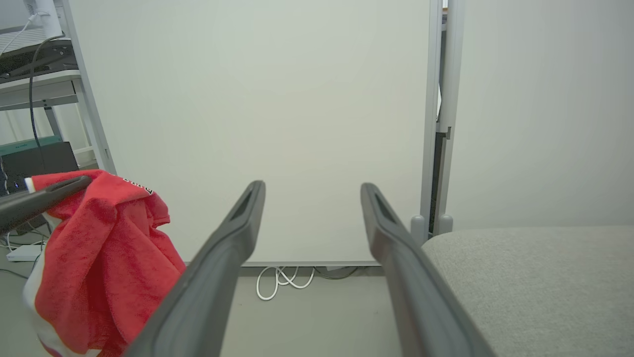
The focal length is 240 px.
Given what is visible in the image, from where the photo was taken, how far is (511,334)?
251 mm

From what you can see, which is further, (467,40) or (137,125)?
(137,125)

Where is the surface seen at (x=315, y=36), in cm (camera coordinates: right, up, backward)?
(0.1, 34.6, -59.7)

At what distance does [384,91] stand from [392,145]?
144 mm

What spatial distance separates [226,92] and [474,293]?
692 mm

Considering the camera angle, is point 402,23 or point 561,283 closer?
point 561,283

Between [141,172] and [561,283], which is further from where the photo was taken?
[141,172]

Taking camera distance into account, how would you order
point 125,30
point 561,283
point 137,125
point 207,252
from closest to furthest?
point 207,252, point 561,283, point 125,30, point 137,125

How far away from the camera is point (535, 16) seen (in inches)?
20.72

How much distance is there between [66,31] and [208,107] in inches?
20.87

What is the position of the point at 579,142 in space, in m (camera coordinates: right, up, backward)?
(0.702, 0.090, -0.606)

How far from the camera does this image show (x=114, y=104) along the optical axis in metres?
0.709

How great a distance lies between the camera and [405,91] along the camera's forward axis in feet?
2.030

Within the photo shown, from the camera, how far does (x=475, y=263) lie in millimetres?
363

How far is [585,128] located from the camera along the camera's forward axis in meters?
0.592

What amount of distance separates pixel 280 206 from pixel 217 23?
525 mm

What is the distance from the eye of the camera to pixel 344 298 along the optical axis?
2.505 feet

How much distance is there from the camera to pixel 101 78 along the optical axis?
687 millimetres

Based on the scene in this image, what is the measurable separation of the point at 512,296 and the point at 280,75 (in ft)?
2.089

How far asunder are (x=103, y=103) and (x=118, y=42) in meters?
0.187

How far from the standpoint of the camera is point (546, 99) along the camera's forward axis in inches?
22.95

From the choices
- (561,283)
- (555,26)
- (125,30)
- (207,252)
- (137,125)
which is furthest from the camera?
(137,125)

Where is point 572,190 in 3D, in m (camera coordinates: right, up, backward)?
(0.729, -0.040, -0.652)
